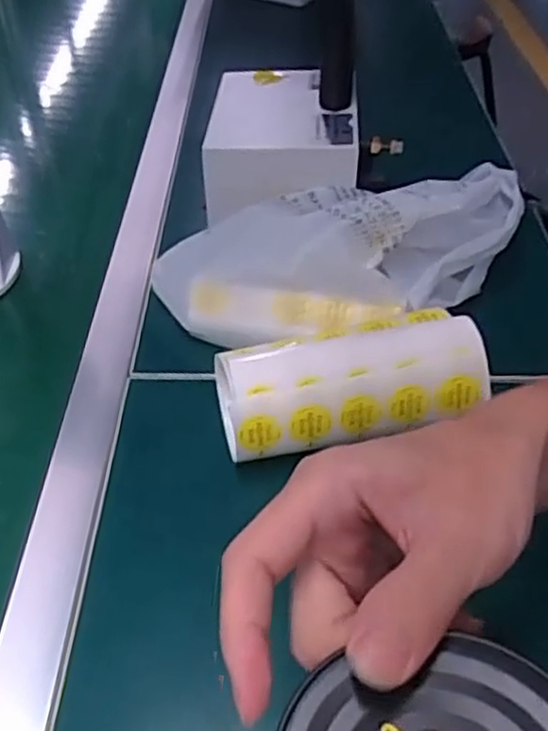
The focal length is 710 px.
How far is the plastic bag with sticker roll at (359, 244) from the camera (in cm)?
55.8
